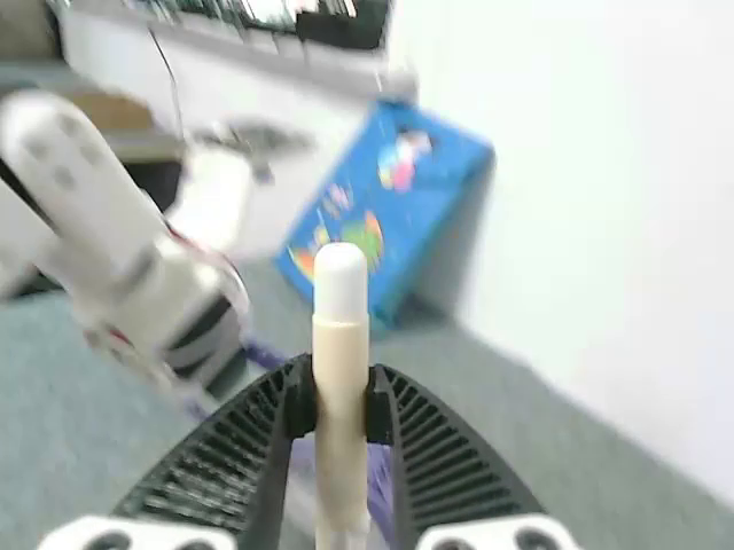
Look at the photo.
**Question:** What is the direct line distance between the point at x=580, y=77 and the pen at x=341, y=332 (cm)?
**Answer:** 45.7 cm.

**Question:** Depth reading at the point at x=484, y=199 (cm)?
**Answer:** 59.2 cm.

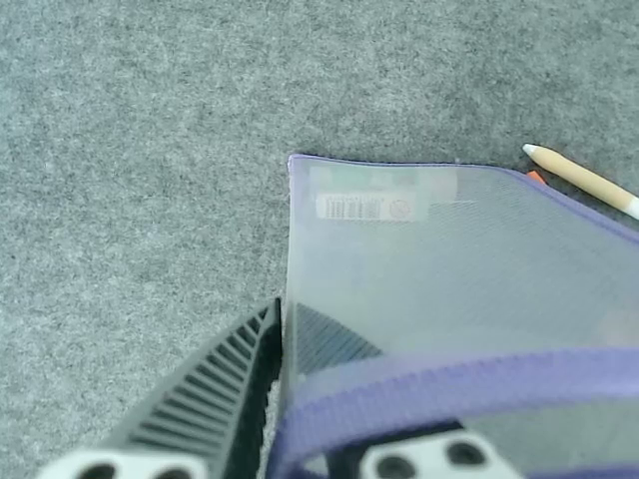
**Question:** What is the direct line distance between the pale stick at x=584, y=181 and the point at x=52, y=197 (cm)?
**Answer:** 31.9 cm.

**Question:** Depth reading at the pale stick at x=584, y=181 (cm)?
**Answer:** 26.7 cm.

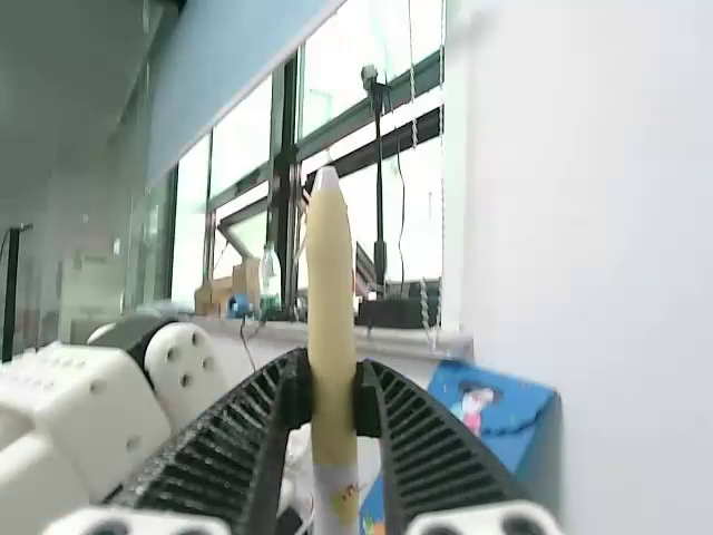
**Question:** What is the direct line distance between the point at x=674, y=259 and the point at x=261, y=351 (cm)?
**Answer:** 103.4 cm.

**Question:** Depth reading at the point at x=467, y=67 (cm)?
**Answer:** 72.5 cm.

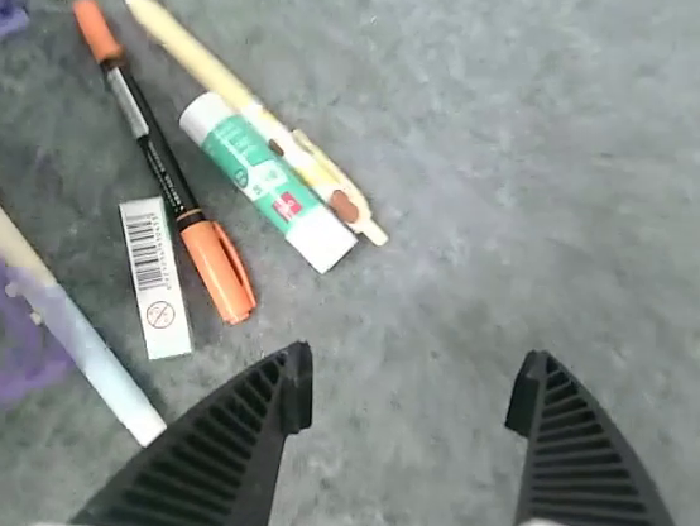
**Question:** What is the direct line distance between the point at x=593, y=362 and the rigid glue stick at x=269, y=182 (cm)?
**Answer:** 15.2 cm.

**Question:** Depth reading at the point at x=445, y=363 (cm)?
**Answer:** 23.1 cm.

